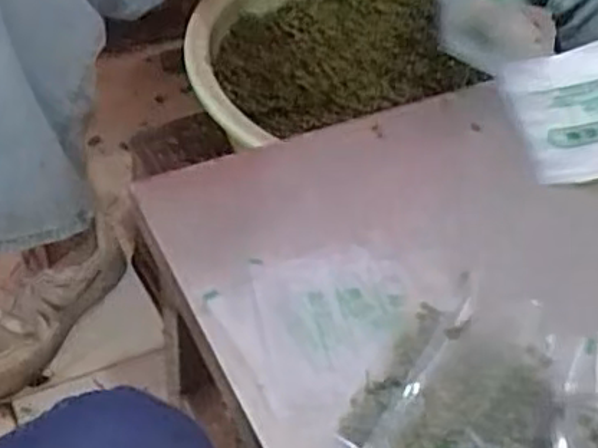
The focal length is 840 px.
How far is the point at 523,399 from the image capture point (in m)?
0.466

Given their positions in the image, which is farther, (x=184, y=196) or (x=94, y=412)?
(x=184, y=196)

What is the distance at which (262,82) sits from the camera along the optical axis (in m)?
0.883

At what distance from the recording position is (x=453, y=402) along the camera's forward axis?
469 millimetres

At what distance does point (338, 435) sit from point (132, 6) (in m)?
0.576

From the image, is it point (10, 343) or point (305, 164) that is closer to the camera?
point (305, 164)

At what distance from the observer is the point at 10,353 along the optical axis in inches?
38.19

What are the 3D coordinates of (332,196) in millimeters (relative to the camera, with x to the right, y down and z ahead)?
(25, -21, 626)

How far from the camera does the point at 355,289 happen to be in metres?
0.564

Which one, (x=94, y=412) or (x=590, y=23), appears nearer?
(x=94, y=412)

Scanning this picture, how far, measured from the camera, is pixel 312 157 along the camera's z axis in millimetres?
649

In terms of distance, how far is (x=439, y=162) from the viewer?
66.0 centimetres

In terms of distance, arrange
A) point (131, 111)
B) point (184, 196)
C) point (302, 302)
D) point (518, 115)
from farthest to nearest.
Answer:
1. point (131, 111)
2. point (518, 115)
3. point (184, 196)
4. point (302, 302)

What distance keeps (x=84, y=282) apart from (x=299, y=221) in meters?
0.515

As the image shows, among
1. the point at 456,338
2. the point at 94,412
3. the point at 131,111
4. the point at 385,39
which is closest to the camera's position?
the point at 94,412

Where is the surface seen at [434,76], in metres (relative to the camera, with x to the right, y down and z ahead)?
(0.148, -0.161, 0.920)

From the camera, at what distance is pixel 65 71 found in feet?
2.794

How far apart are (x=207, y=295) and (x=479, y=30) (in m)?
0.340

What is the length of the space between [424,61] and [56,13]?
397 mm

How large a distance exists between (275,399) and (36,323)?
554 mm

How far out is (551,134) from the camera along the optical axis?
692mm

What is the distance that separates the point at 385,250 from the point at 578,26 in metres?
0.575

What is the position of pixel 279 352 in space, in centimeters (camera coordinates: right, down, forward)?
(-1.2, 7.9, 52.3)
